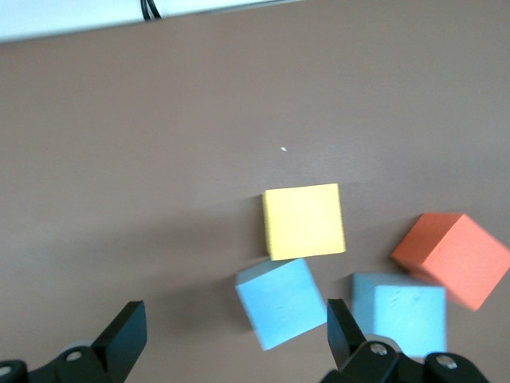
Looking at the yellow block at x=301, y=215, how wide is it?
A gripper closing on the yellow block at x=301, y=215 needs an opening of about 6.5 cm.

